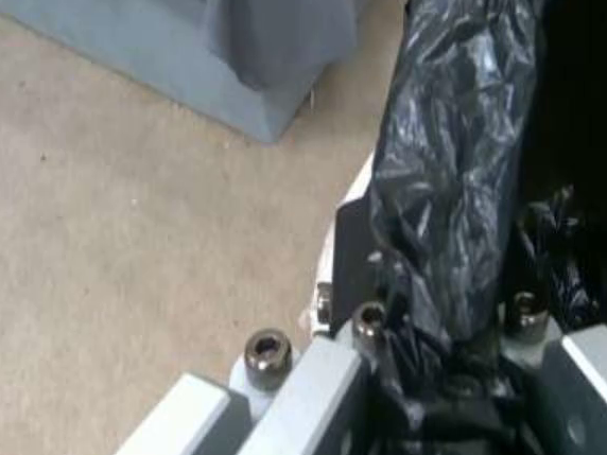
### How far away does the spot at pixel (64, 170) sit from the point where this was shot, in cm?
Roughly 71.4 cm.

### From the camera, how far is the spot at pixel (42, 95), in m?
The depth is 0.791 m.

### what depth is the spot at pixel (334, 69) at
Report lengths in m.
0.735 m or so.

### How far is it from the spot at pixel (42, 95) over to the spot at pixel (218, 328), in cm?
Looks like 42.9 cm.

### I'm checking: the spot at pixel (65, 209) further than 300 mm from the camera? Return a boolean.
true

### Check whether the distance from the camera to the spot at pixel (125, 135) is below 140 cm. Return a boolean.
true

